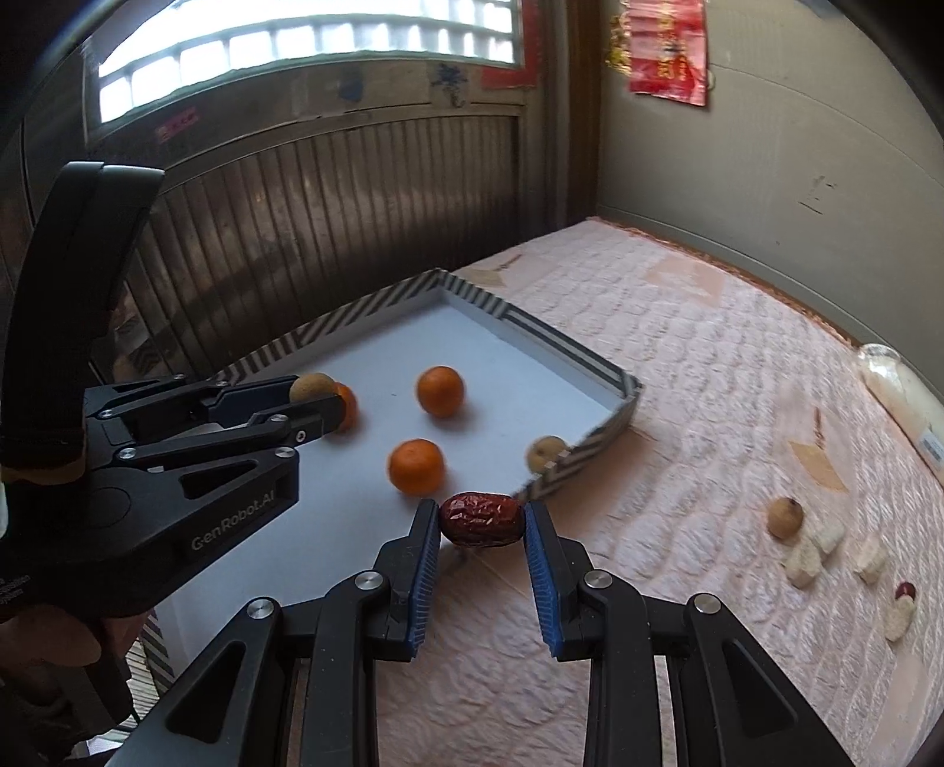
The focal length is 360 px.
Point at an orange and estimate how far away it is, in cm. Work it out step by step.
Pixel: (418, 464)
Edge pixels: (387, 467), (445, 467)
Apparent span = 445 - 387 = 58 px
True span ≈ 3.1 cm
Depth = focal length · true span / apparent span = 360 · 3.1 / 58 = 19.2 cm
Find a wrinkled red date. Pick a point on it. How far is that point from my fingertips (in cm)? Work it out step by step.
Where the fingertips would meet: pixel (477, 519), depth ≈ 12.9 cm
Wrinkled red date: pixel (470, 517), depth ≈ 11.7 cm
Ahead = object depth - fingertip depth = 11.7 - 12.9 = -1.2 cm
Right of the fingertips ≈ -0.2 cm
Down from the fingertips ≈ -0.4 cm
Total distance = √(ahead² + right² + down²) = √((-1.2)² + (-0.2)² + (-0.4)²) = 1.3 cm
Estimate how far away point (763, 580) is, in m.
0.149
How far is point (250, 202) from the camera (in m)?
0.279
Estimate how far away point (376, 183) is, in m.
0.382
